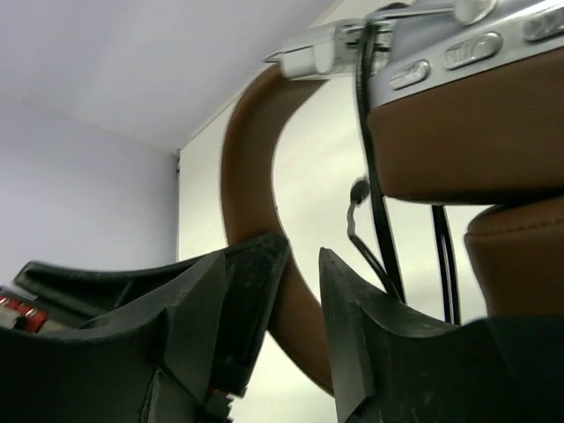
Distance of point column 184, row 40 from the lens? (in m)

about 0.54 m

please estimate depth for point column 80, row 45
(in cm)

about 53 cm

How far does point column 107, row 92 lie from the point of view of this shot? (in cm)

about 62 cm

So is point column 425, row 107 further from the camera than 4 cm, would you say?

yes

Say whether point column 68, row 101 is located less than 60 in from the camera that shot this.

yes

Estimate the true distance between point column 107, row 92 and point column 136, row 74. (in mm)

about 76 mm

